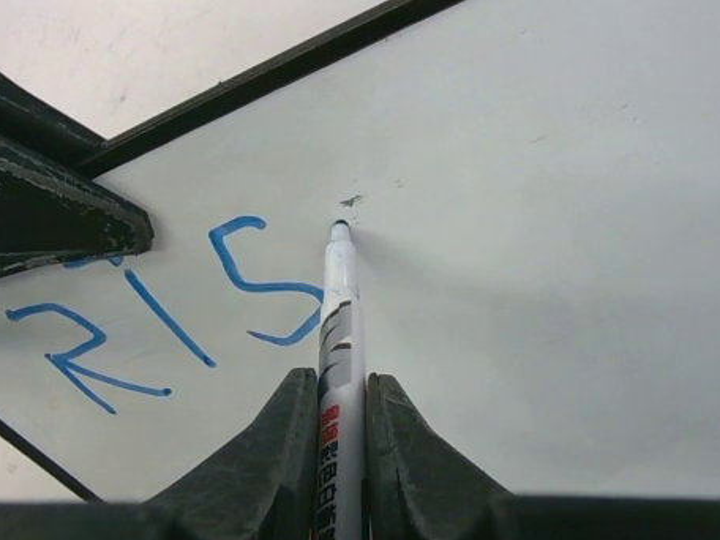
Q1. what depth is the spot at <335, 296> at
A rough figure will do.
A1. Around 15 cm.

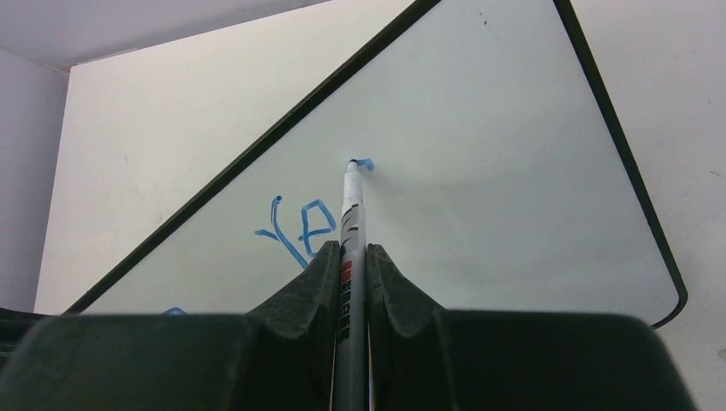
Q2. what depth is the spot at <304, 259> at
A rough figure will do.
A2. Around 20 cm.

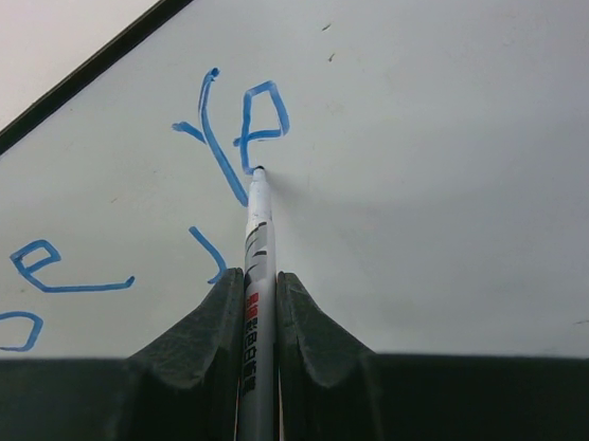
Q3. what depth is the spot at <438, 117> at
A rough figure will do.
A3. Around 17 cm.

